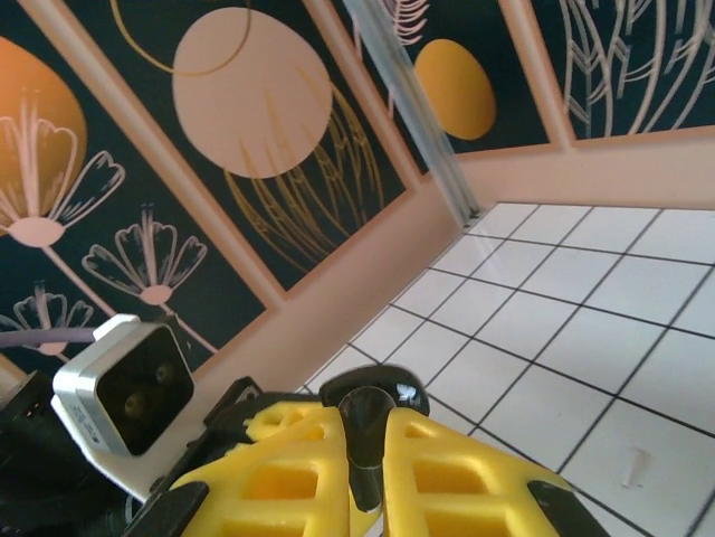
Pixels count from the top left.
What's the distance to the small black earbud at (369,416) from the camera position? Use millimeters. approximately 93mm
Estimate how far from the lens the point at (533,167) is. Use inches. approximately 28.8in
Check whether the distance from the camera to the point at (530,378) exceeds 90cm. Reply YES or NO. NO
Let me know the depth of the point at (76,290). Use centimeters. approximately 61.1cm
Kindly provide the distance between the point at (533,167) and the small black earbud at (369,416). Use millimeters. approximately 732mm
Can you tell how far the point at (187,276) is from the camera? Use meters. approximately 0.681m
